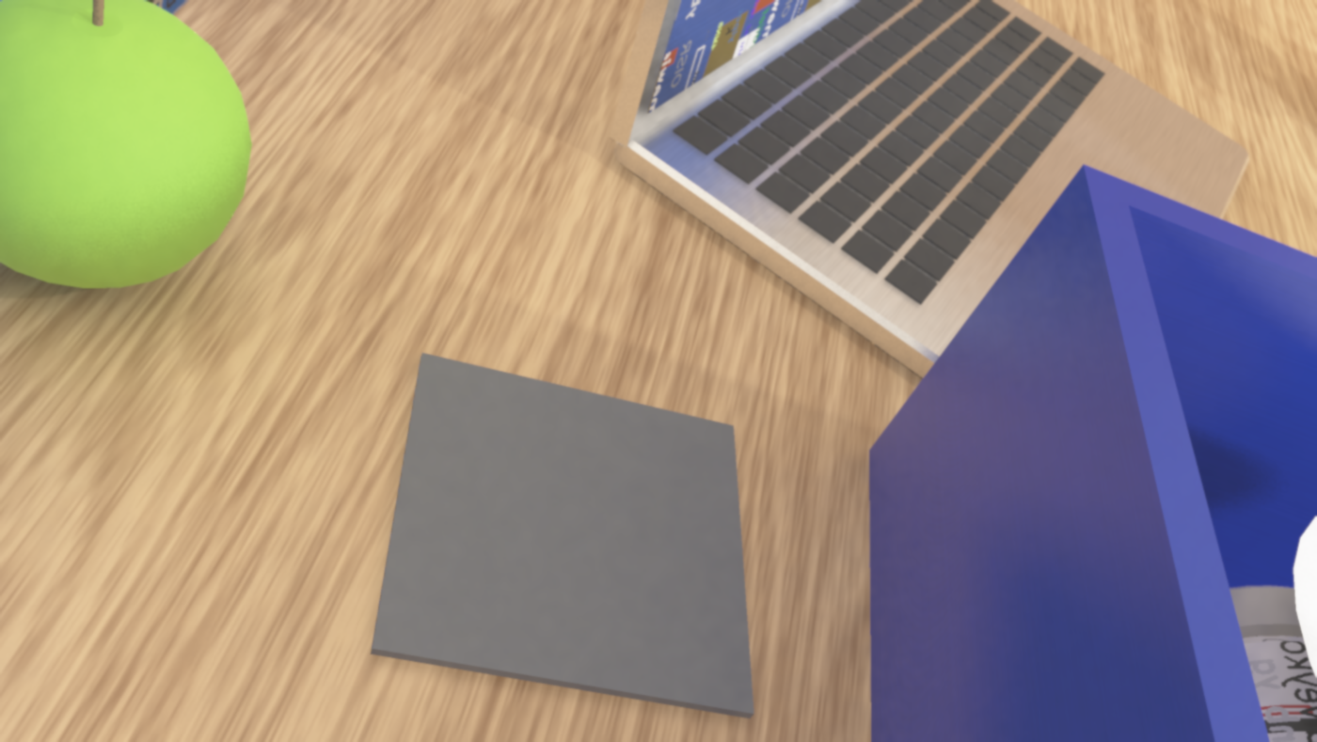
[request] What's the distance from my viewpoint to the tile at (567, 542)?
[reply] Close to 32.9 cm.
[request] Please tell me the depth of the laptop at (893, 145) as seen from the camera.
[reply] Roughly 50.6 cm.
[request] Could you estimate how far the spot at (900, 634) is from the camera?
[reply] Close to 32.8 cm.
